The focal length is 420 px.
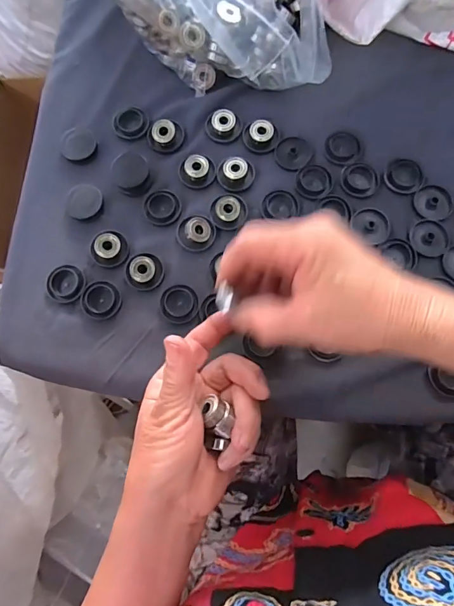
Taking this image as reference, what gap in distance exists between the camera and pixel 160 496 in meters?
0.255

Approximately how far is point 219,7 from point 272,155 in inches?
5.11

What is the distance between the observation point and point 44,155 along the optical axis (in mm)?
391

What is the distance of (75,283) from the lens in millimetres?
356

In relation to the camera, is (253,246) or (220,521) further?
(220,521)

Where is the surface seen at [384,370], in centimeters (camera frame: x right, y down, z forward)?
(12.6, 5.4, 33.5)

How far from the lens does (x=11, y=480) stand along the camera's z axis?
1.423 ft

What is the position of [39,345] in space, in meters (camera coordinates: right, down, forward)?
(-0.157, 0.035, 0.351)

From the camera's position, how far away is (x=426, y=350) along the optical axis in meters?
0.226

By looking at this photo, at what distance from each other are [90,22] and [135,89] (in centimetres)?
9.5

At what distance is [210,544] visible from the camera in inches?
15.85

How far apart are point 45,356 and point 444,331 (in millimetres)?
297

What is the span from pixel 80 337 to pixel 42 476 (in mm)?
176

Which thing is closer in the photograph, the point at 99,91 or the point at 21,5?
the point at 99,91

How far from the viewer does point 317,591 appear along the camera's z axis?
26.1 cm

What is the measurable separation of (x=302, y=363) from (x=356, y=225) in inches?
5.04

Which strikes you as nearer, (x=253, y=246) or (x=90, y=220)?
(x=253, y=246)

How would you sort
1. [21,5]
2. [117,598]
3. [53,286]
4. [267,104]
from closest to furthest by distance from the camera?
[117,598], [53,286], [267,104], [21,5]

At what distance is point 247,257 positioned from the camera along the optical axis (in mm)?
246

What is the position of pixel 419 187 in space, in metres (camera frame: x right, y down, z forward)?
(0.170, -0.102, 0.370)

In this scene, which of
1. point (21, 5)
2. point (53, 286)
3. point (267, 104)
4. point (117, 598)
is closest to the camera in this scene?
point (117, 598)

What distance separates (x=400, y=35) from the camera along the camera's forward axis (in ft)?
1.335
